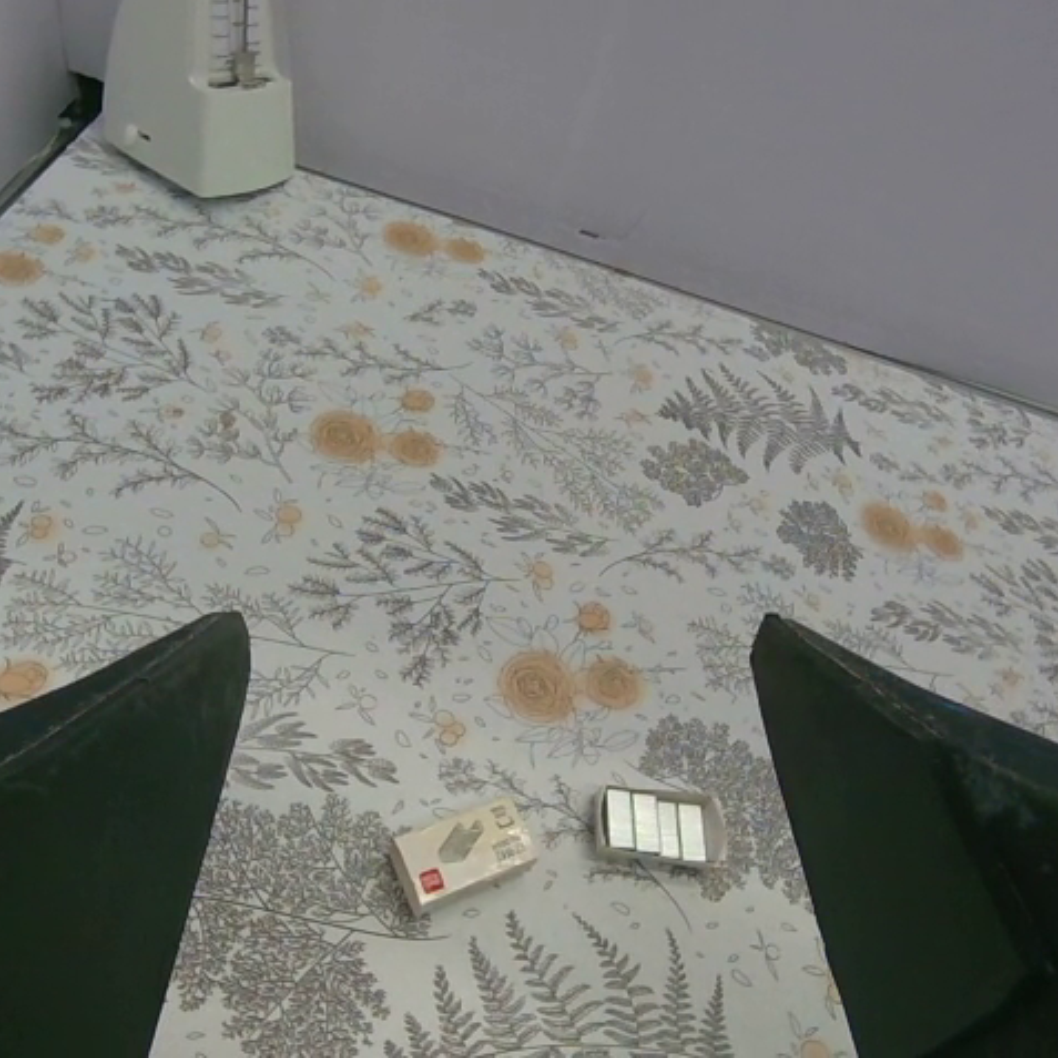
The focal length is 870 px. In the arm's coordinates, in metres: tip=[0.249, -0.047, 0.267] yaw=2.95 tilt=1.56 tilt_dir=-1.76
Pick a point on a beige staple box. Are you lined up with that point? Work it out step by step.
Beige staple box: pixel (475, 848)
Spot straight below the gripper: (320, 967)
Gap right in the picture ≈ 0.055 m
Gap up in the picture ≈ 0.046 m
Picture right, in the arm's axes = (cos(yaw), sin(yaw)) = (cos(2.95), sin(2.95)) = (-0.982, 0.190)
Picture up, in the arm's axes = (-sin(yaw), cos(yaw)) = (-0.190, -0.982)
Move = gap right × picture right + gap up × picture up = 0.055 × (-0.982, 0.190) + 0.046 × (-0.190, -0.982) = (-0.063, -0.035) m
Goal = tip + move = (0.249, -0.047) + (-0.063, -0.035) = (0.186, -0.082) m
Distance to move = √((-0.063)² + (-0.035)²) = 0.072 m
Lined up (within 0.02 m)? 0.072 ≥ 0.02, so no
